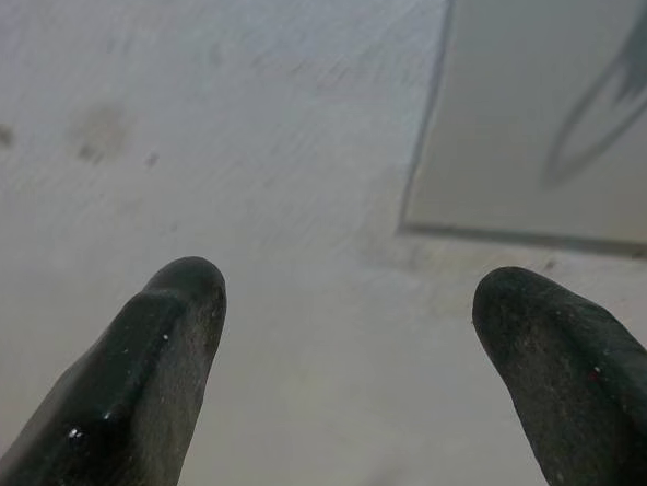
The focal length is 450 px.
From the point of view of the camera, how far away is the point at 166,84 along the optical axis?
19.3 cm

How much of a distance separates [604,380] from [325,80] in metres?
0.169

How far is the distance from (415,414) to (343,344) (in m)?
0.076

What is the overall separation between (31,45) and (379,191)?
0.164 meters

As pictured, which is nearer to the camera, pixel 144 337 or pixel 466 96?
pixel 144 337

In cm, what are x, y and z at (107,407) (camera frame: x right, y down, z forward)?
(-2.8, 2.1, 5.6)

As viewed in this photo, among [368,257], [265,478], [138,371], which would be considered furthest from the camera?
[265,478]

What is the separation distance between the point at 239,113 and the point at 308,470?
0.235 metres

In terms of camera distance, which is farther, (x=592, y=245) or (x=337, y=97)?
(x=592, y=245)

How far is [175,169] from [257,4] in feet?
0.264

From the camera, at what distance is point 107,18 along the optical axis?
0.181m

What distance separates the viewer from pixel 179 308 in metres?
0.074

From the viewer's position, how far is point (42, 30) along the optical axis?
180 mm

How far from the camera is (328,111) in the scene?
0.204 metres

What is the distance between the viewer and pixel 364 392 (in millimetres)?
275

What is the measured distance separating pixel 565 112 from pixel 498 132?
0.033m

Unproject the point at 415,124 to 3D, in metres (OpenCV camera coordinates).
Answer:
(0.044, -0.056, 0.210)

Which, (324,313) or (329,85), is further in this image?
(324,313)

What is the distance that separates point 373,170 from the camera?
0.218 m

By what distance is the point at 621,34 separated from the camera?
0.199 m

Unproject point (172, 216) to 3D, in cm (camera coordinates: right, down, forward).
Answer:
(-7.4, -1.3, 21.8)

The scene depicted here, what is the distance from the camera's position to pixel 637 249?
0.248 metres

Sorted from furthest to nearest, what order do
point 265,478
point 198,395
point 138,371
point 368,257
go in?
point 265,478 > point 368,257 > point 198,395 > point 138,371
